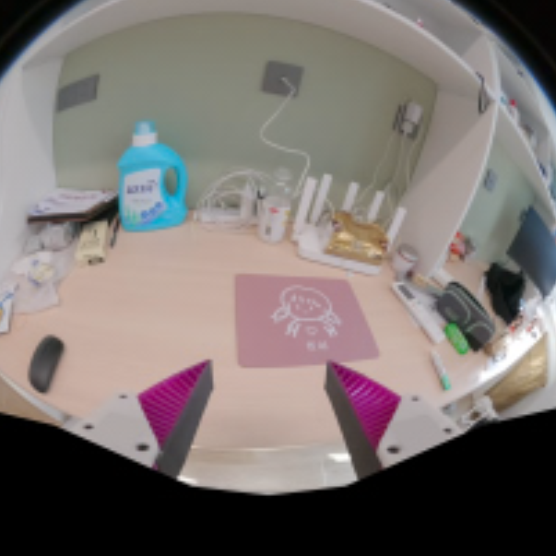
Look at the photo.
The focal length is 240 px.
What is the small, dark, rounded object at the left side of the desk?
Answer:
A computer mouse.
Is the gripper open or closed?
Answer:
It's open.
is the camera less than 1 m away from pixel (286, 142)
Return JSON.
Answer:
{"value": true}
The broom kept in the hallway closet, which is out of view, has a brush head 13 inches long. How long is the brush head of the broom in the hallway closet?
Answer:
The broom's brush head is 13 inches long.
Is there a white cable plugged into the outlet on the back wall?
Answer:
Yes, a white cable is plugged into the wall outlet.
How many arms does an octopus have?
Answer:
An octopus has eight arms.
